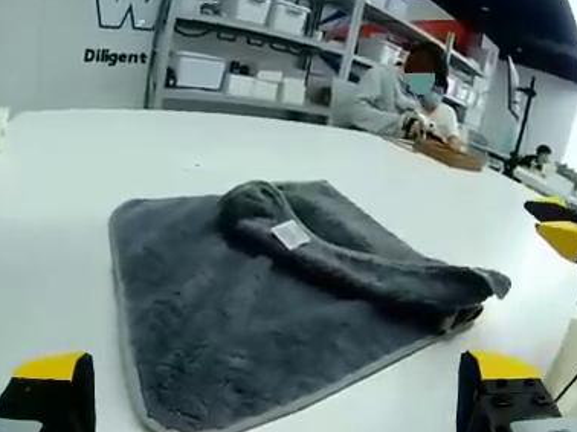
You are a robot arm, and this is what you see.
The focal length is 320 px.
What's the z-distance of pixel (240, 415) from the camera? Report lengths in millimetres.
171 millimetres
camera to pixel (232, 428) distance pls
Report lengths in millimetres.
162 millimetres
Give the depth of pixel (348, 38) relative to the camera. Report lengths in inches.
95.0 inches
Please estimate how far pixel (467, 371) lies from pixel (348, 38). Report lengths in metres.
2.829 metres
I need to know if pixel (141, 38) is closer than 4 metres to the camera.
yes
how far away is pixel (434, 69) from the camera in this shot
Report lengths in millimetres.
1445 millimetres
